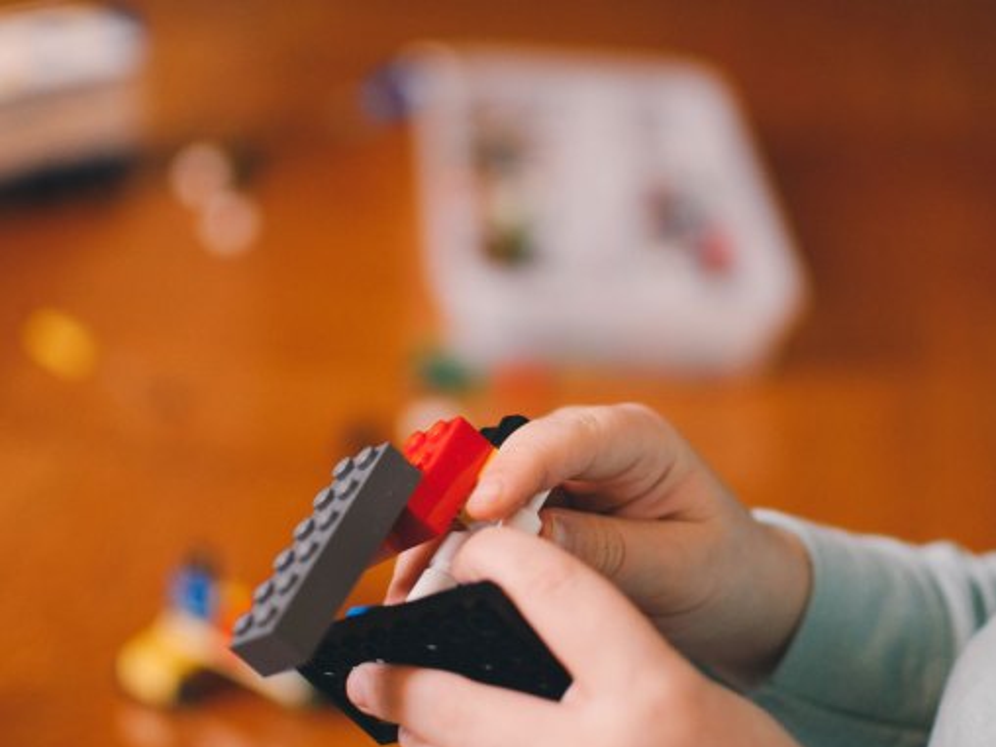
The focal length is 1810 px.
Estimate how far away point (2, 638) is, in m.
0.556
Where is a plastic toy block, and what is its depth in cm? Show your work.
Pixel: (438, 646)
Edge pixels: (300, 667), (542, 642)
Apparent size = √((542 − 300)² + (667 − 642)²) = 243 px
True size ≈ 4.4 cm
Distance from the camera = focal length × true size / apparent size = 1810 × 4.4 / 243 = 32.8 cm
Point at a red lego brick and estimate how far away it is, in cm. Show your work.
Pixel: (440, 479)
Edge pixels: (406, 547), (465, 420)
Apparent size = √((465 − 406)² + (547 − 420)²) = 140 px
True size ≈ 2.7 cm
Distance from the camera = focal length × true size / apparent size = 1810 × 2.7 / 140 = 34.9 cm
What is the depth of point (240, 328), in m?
0.692
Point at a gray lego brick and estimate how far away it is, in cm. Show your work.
Pixel: (324, 559)
Edge pixels: (253, 667), (397, 451)
Apparent size = √((397 − 253)² + (667 − 451)²) = 260 px
True size ≈ 4.7 cm
Distance from the camera = focal length × true size / apparent size = 1810 × 4.7 / 260 = 32.7 cm
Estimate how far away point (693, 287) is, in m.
0.724
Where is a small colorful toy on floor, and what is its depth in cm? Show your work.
Pixel: (197, 644)
Edge pixels: (144, 630), (316, 693)
Apparent size = √((316 − 144)² + (693 − 630)²) = 183 px
True size ≈ 5.6 cm
Distance from the camera = focal length × true size / apparent size = 1810 × 5.6 / 183 = 55.4 cm
